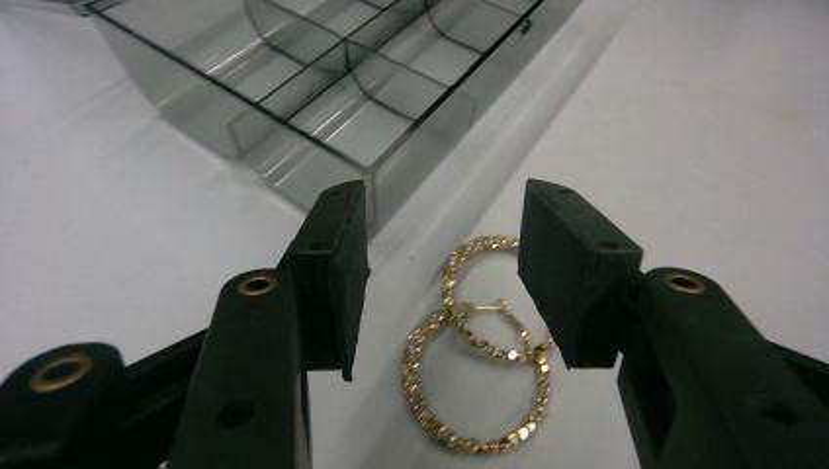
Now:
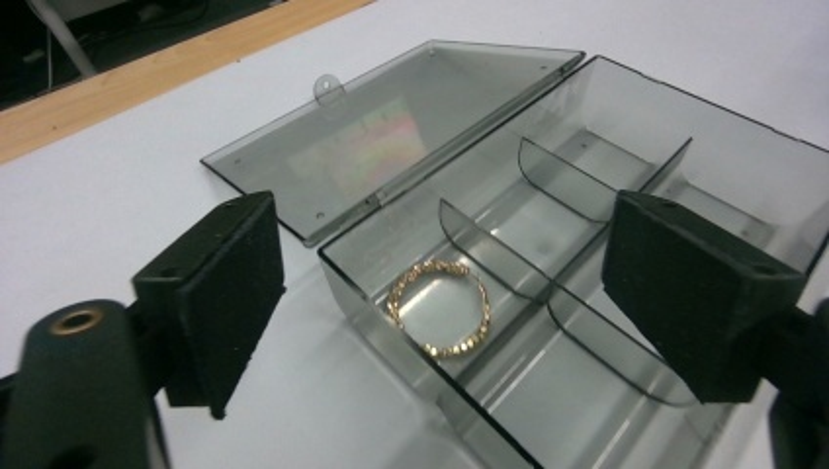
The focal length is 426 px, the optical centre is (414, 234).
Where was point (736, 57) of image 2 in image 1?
out of view
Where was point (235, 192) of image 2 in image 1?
[28, 21]
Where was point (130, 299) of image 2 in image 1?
out of view
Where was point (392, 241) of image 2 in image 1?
[193, 29]
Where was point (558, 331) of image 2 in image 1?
[368, 101]
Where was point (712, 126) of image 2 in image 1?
out of view
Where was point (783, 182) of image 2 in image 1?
out of view
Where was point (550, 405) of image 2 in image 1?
[356, 153]
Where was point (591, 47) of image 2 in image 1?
out of view
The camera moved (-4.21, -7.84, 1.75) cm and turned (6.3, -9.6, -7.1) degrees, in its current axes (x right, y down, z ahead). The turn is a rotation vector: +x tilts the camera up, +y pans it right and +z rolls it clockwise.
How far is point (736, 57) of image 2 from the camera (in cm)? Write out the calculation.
In image 1: out of view, so can't triangulate
Depth ≈ 30.0 cm
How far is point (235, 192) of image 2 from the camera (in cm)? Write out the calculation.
In image 1: (28, 21)
Lens distortion: small
Corrected for the turn = (28, 21) rotated by (-6.3, 9.6, 7.1) degrees = (176, 63)
Parallax in y = 63 − 192 = -129 px
Pixels from centre = 63 − 234 = -171 px
Depth = (focal length × move down − pixels from centre × move ahead) / parallax = (426 × (-7.84) − (-171) × 1.75) / (-129) = (-3339.84 − (-299.25)) / (-129) = -3040.59 / (-129) = 23.6 cm
